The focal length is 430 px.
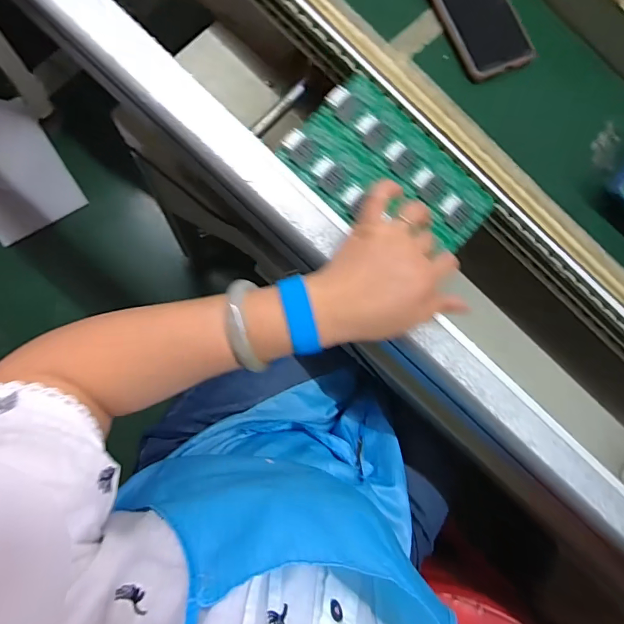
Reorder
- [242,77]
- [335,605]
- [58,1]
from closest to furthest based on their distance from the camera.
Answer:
[335,605] < [58,1] < [242,77]

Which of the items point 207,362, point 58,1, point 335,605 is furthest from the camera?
point 58,1

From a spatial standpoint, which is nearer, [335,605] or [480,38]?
[335,605]

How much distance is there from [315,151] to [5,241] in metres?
1.066

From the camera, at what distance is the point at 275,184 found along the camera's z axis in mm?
394

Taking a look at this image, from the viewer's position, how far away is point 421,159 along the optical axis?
431 millimetres

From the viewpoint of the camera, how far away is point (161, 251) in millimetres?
1246

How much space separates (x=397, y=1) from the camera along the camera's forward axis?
441 mm

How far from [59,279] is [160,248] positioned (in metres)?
0.314

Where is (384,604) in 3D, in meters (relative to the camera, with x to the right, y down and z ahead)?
(0.047, 0.192, 0.281)

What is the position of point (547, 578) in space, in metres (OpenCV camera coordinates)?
(0.490, 0.557, 0.900)

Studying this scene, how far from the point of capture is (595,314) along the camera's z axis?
0.457 meters

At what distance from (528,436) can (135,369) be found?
13.53 inches

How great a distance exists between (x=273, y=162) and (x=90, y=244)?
1.042m

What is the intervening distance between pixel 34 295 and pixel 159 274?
35.7cm

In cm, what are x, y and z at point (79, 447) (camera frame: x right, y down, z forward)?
(-12.8, 7.5, 23.6)

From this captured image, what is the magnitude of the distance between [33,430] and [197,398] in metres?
0.323

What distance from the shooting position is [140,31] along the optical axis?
0.402m

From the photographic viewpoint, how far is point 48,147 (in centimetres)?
111.6

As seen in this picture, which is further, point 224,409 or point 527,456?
point 224,409

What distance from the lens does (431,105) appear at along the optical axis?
1.392 ft

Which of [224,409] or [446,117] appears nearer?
[446,117]

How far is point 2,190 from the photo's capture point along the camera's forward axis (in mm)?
1098
